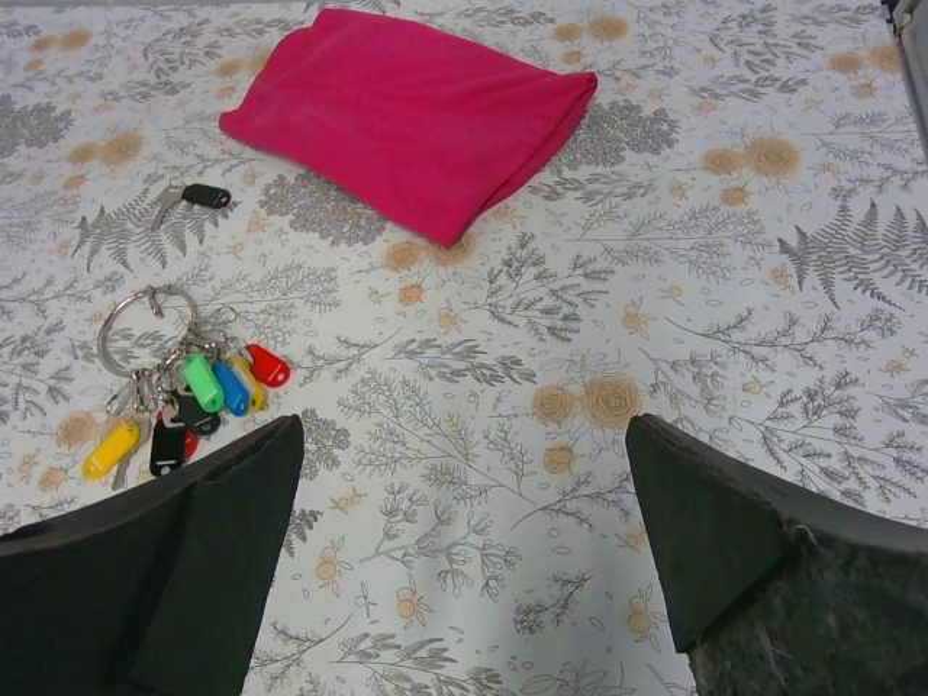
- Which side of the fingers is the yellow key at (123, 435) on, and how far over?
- left 25.4 cm
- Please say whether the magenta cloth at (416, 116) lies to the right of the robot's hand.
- no
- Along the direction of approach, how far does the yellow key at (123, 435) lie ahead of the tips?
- 13.8 cm
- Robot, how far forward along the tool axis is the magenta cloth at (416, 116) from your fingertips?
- 41.2 cm
